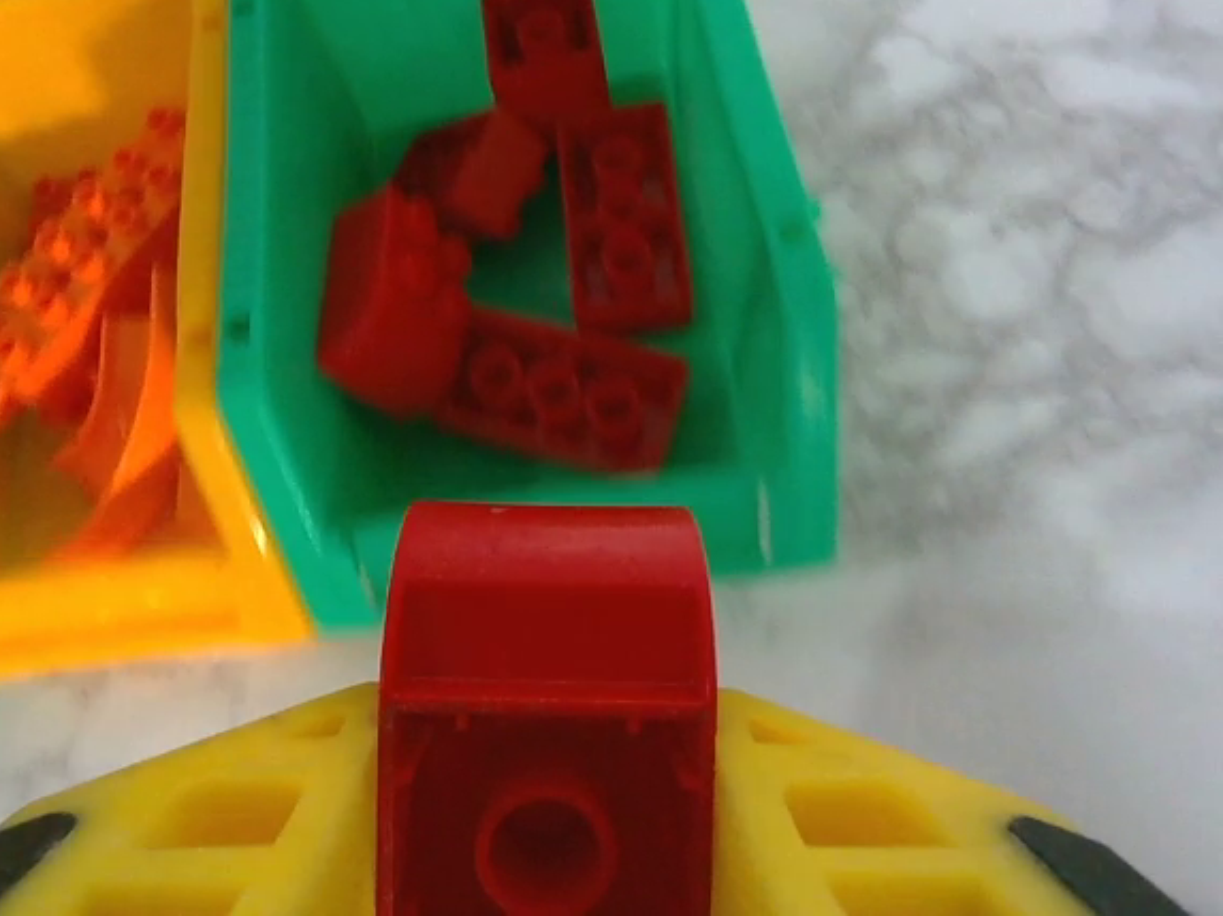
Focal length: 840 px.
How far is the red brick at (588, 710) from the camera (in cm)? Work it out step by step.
Physical size: about 3.2 cm
Endpoints: (381, 708), (716, 712)
Size in the image = sqrt((716 - 381)^2 + (712 - 708)^2) = 335 px
Distance = focal length * physical size / size in the image = 840 * 3.2 / 335 = 8.0 cm
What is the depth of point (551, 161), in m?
0.259
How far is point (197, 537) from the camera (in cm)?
20.2
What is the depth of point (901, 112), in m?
0.254
